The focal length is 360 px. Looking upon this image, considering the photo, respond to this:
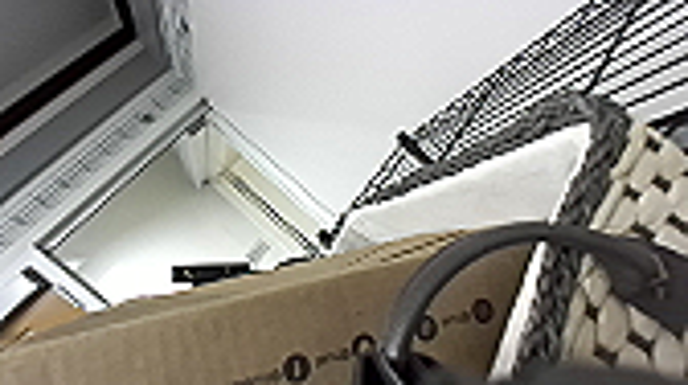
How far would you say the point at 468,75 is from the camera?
66.3cm

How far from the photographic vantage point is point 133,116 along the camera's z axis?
4.599 ft

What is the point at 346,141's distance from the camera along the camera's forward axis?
1.11m

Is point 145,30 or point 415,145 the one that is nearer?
point 415,145

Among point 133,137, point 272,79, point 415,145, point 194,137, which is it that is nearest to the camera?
point 415,145

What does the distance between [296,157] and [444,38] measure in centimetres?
87.6

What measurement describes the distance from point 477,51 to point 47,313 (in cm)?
150.1

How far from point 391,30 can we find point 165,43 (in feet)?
3.17

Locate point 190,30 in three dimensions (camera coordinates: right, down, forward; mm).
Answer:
(-476, -547, 1180)

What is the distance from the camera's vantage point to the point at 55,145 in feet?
4.23

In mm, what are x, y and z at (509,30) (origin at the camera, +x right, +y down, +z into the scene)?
(275, -258, 556)

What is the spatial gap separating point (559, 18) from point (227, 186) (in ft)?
8.22

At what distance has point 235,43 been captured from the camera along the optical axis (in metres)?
1.08

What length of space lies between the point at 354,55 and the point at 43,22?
3.829 feet

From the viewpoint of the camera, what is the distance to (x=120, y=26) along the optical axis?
1.46 m

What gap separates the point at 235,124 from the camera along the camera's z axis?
60.90 inches

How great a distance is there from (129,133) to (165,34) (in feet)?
1.35

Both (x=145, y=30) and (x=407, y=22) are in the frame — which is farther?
(x=145, y=30)

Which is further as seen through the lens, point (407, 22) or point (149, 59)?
point (149, 59)

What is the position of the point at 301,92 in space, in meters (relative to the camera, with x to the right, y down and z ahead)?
(-0.098, -0.306, 1.055)

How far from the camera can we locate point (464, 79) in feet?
2.21

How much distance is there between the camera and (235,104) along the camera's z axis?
54.61 inches

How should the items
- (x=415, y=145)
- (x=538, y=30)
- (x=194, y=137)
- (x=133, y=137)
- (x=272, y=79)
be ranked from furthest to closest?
(x=194, y=137) > (x=133, y=137) > (x=272, y=79) > (x=415, y=145) > (x=538, y=30)
